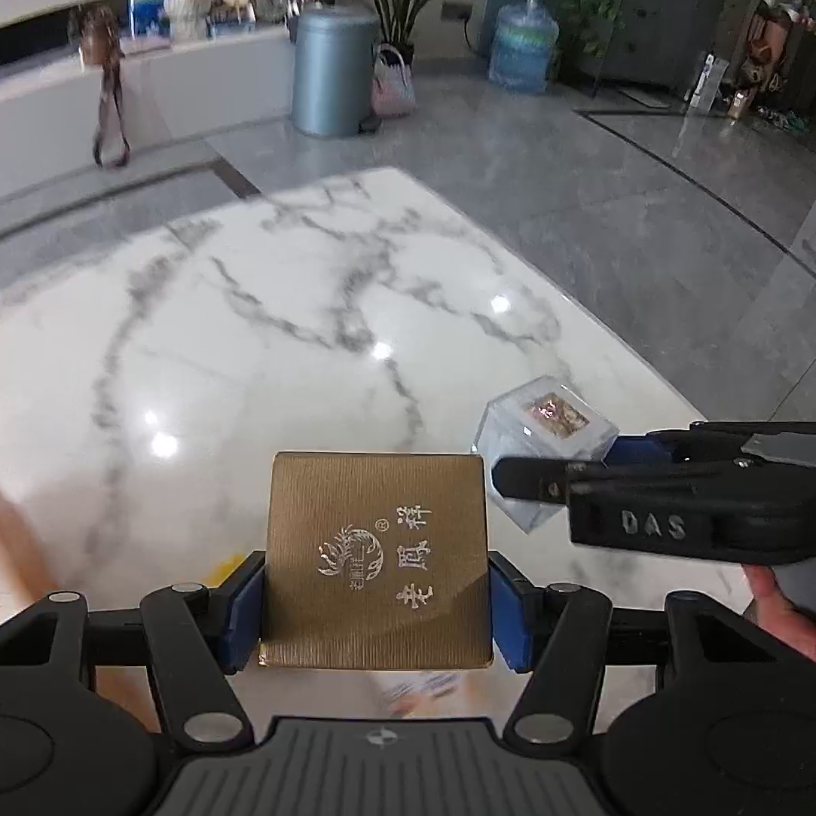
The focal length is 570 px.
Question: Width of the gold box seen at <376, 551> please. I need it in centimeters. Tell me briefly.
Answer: About 5.6 cm.

